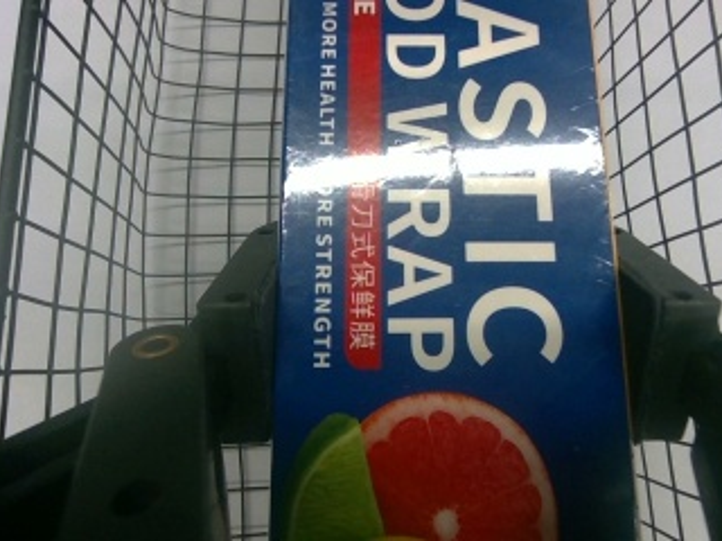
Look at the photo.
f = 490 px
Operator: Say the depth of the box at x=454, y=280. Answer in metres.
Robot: 0.063 metres
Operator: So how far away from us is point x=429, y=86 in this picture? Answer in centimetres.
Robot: 6.9 centimetres
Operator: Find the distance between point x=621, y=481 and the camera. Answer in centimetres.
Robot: 5.8 centimetres
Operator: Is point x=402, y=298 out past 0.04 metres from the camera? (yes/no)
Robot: yes
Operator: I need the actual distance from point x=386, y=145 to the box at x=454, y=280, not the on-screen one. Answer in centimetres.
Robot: 2.1 centimetres
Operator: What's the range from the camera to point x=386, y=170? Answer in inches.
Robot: 2.6 inches
